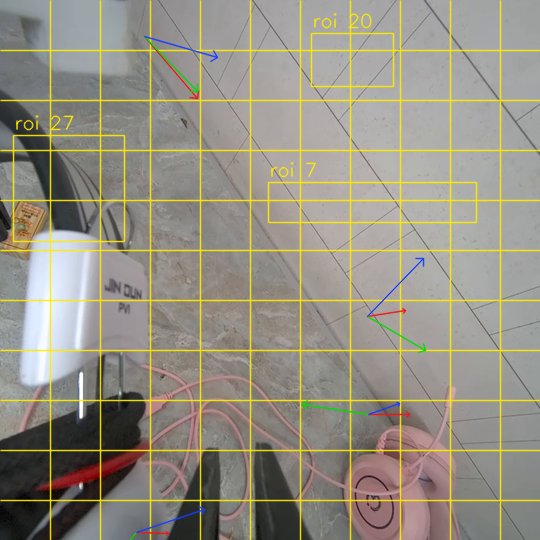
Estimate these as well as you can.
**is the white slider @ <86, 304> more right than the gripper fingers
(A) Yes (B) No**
B

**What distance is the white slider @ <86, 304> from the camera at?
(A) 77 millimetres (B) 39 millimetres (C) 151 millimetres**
A

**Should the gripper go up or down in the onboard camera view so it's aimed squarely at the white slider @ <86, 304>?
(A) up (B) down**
A

